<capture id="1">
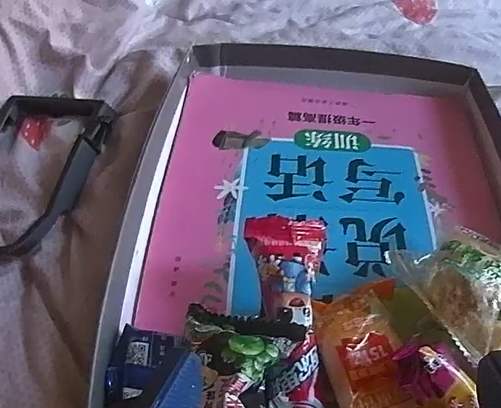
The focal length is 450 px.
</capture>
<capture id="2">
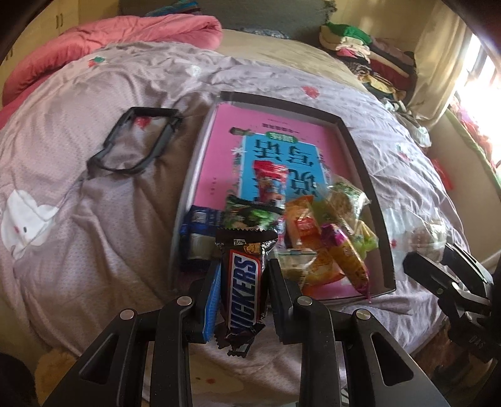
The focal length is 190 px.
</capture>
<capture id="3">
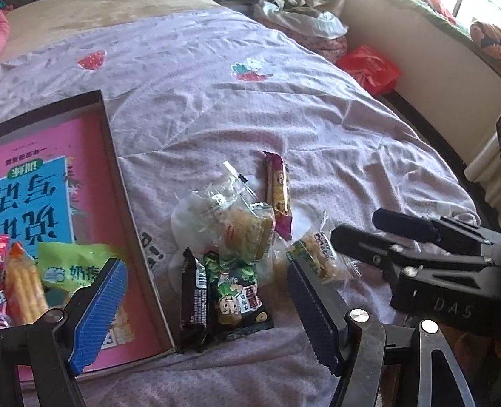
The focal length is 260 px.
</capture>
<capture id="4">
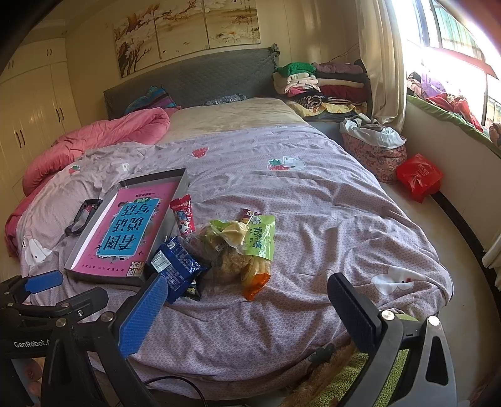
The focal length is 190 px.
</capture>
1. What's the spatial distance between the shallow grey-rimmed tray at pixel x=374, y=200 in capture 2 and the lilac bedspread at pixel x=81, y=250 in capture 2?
34.9 centimetres.
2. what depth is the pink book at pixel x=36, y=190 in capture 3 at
20.3 centimetres.
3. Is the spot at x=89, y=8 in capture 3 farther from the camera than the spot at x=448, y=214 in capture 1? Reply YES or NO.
YES.
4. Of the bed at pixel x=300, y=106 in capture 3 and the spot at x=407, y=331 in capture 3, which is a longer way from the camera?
The bed at pixel x=300, y=106 in capture 3.
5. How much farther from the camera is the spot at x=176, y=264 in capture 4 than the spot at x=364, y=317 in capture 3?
15.5 centimetres.
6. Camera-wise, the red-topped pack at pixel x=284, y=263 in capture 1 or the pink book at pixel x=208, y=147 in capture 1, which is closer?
The red-topped pack.
